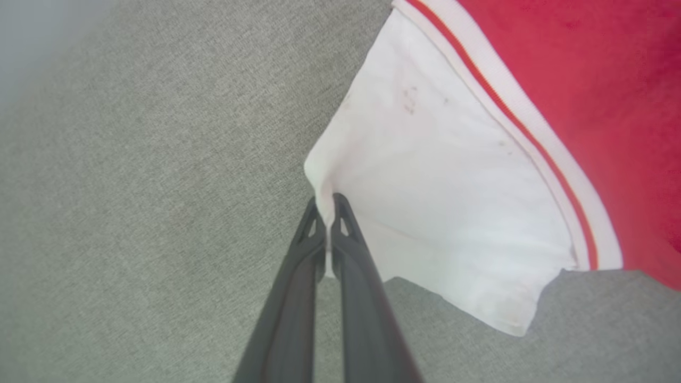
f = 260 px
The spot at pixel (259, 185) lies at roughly 14.0 centimeters from the camera.
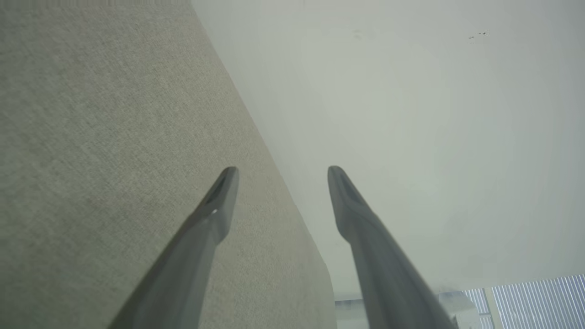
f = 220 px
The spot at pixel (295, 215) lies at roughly 50.2 centimeters from the camera.
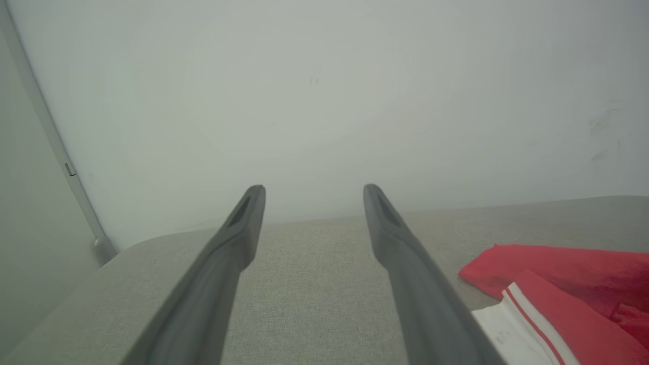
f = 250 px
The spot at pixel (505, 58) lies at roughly 55.0 centimeters from the camera.
